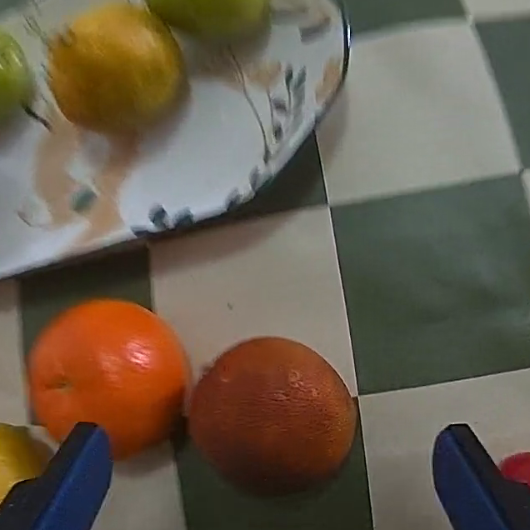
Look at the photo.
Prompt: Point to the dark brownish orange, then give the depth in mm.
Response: 269,412, 151 millimeters

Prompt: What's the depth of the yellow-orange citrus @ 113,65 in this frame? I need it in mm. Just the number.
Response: 179

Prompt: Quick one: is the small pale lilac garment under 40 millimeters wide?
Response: not found

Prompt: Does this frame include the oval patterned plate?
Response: yes

